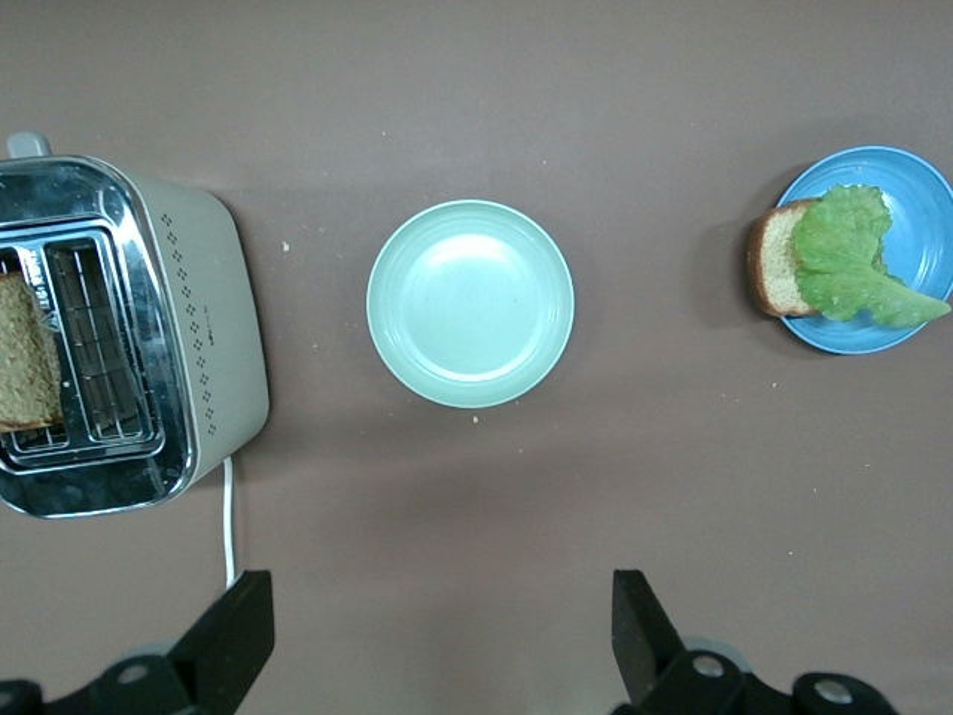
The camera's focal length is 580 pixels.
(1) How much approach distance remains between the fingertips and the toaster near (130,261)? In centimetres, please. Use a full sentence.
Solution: The approach-axis offset between the TCP and the toaster near (130,261) is 23.0 centimetres.
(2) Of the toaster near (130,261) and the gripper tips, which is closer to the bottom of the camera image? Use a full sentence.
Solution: The gripper tips are closer to the bottom edge than the toaster near (130,261).
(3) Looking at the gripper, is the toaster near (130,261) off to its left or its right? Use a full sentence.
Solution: To line up with the toaster near (130,261), the gripper must shift left.
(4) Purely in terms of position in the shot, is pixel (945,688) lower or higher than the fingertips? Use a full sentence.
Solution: In the shot, pixel (945,688) appears lower than the fingertips.
